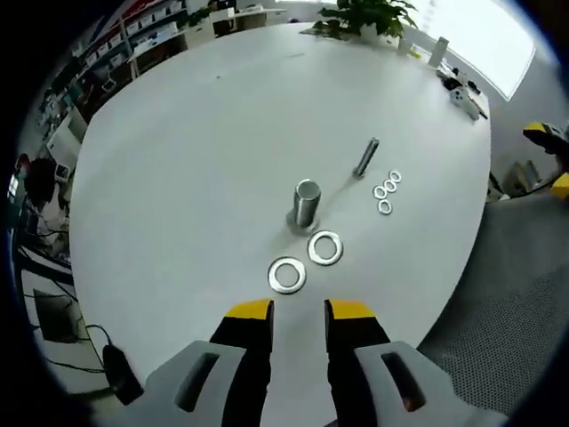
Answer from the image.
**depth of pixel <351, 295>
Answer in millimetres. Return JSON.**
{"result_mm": 165}

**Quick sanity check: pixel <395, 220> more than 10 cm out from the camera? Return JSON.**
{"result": true}

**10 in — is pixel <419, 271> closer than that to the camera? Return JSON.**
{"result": true}

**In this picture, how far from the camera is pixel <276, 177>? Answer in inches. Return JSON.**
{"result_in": 8.3}

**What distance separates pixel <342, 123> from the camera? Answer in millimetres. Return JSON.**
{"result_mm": 252}

